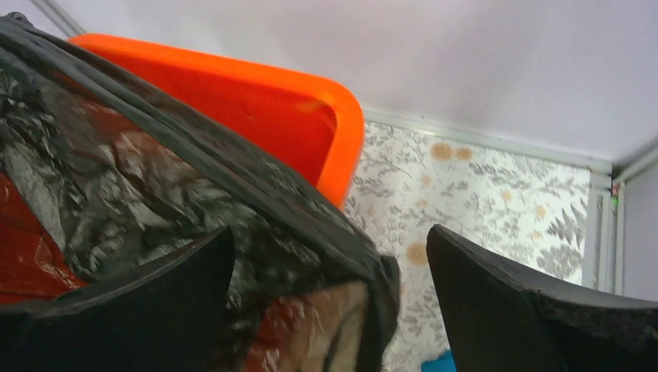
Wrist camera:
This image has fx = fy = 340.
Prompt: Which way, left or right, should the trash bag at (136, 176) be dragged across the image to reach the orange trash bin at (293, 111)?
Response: right

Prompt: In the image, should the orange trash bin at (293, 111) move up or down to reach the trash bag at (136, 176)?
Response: down

